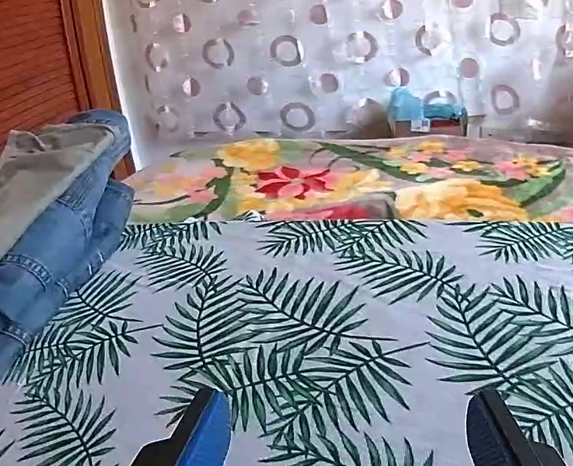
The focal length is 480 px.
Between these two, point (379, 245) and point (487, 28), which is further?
point (487, 28)

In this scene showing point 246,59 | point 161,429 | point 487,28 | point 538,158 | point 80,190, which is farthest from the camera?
point 246,59

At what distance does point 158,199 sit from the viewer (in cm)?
121.7

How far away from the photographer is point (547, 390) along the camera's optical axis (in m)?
0.27

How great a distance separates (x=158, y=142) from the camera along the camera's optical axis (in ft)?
7.99

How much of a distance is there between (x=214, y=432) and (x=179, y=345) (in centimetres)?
27.7

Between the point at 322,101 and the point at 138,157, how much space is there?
104.1 cm

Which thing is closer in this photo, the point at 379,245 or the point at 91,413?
the point at 91,413

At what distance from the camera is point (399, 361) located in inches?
12.46

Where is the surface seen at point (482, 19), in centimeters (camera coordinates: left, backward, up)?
(-78.6, -177.2, 91.6)

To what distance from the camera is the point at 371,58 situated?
1.99m

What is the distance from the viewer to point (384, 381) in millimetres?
303

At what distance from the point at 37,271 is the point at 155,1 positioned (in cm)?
208.1

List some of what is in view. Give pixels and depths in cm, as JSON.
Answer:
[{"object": "floral blanket", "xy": [392, 189], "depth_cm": 117.5}, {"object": "sheet", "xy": [352, 306], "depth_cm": 37.7}]

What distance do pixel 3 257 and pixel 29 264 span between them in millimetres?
29

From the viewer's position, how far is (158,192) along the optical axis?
125.1cm

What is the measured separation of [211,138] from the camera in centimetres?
235.7

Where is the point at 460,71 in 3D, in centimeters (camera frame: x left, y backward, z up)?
(-72.6, -190.7, 71.1)
